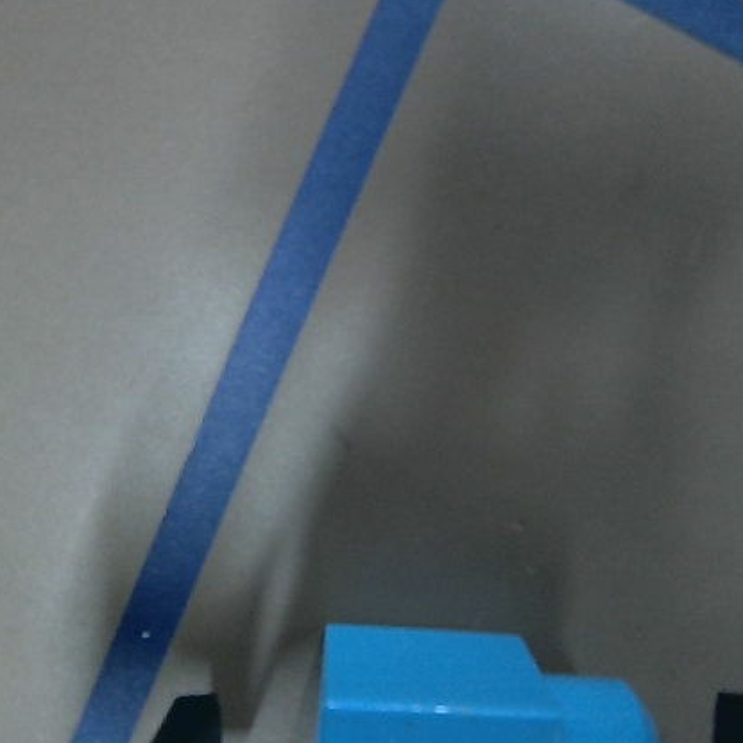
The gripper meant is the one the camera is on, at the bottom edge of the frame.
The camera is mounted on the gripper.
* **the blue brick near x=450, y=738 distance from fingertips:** 3.4 cm
